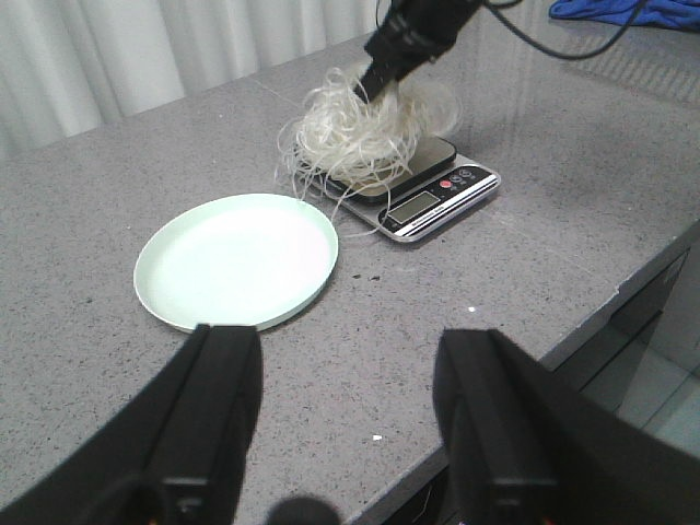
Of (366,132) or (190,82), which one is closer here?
(366,132)

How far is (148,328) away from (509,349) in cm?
40.9

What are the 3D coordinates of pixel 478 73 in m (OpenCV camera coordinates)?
(0.190, -0.244, 0.801)

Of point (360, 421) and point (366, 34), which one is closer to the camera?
point (360, 421)

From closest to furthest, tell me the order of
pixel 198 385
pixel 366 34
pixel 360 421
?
1. pixel 198 385
2. pixel 360 421
3. pixel 366 34

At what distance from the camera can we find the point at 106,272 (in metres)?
0.512

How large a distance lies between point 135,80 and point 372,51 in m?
0.446

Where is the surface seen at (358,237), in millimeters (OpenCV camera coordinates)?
(7, 0, 523)

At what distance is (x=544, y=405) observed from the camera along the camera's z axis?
0.082m

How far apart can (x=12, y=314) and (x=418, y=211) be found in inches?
14.87

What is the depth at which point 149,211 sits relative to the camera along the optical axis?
586 mm

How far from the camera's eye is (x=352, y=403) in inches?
15.15

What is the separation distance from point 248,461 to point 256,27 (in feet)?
2.262

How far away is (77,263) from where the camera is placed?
527 mm

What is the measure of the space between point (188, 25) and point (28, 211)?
0.362 meters

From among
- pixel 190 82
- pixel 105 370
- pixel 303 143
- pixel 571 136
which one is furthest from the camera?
pixel 190 82

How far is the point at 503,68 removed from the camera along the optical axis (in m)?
0.812

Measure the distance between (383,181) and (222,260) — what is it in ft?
0.571

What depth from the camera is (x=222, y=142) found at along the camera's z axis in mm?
694

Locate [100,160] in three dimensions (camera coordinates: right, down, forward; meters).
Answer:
(-0.316, -0.098, 0.681)

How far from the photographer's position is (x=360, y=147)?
1.654 feet

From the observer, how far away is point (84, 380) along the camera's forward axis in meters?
0.417

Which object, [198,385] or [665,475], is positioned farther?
[198,385]
